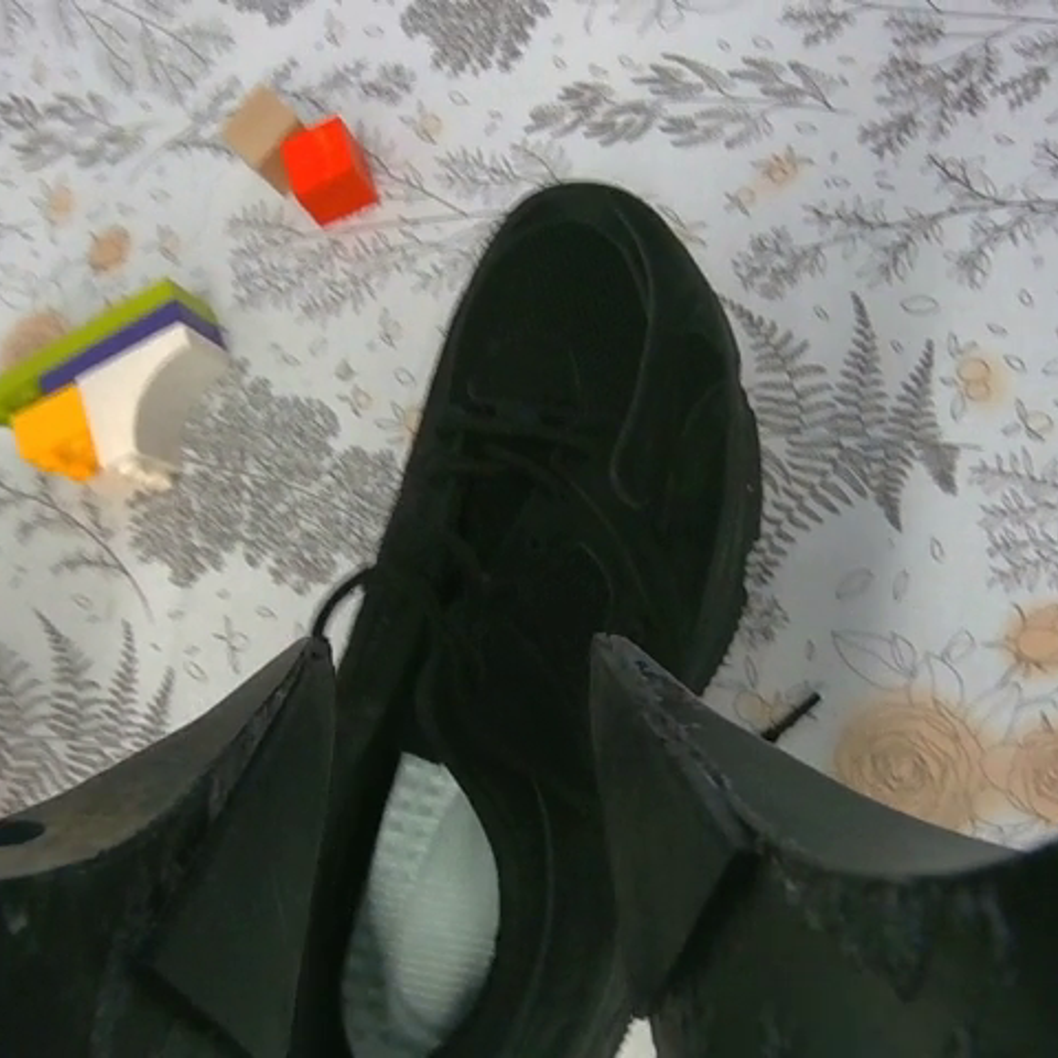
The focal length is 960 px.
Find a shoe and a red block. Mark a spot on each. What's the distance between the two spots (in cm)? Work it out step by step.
Shoe: pixel (576, 516), depth ≈ 25.0 cm
Red block: pixel (322, 159), depth ≈ 34.7 cm
Gap in the image plane ≈ 15.5 cm
Depth gap = 34.7 - 25.0 = 9.7 cm
Total distance = √(gap in the image plane² + depth gap²) = √(15.5² + 9.7²) = 18.3 cm
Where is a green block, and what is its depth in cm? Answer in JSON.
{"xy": [5, 395], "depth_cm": 36.3}
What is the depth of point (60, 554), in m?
0.383
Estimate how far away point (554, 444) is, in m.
0.250
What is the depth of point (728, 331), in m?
0.294
